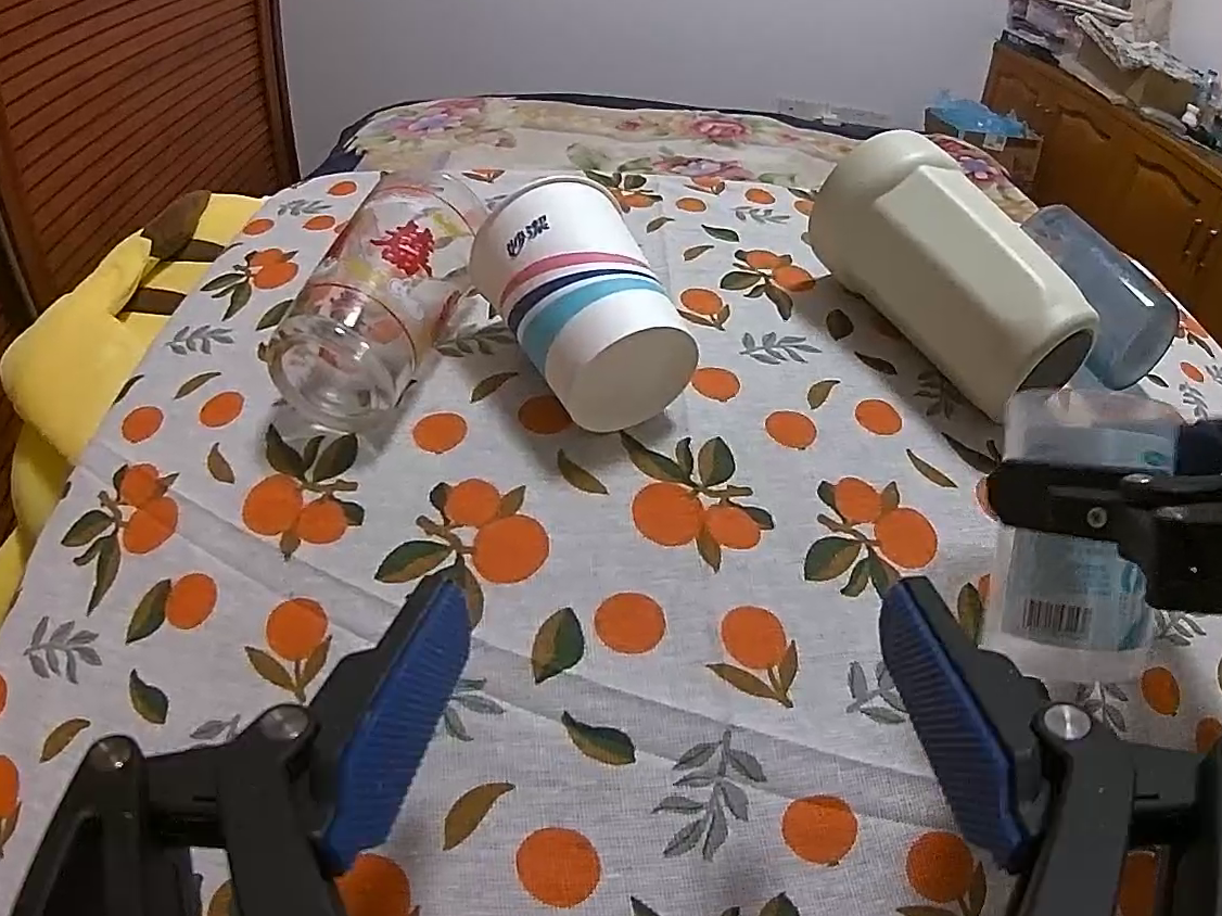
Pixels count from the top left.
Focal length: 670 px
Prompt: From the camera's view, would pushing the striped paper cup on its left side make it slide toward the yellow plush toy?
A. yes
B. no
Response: B. no

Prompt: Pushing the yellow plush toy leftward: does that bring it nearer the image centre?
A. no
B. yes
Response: A. no

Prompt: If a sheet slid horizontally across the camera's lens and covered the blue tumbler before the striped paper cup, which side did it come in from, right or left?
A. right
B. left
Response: A. right

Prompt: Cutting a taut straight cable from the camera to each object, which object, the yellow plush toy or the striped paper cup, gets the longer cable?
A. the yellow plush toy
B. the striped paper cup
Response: A. the yellow plush toy

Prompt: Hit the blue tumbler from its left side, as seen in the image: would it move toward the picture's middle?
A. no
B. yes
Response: A. no

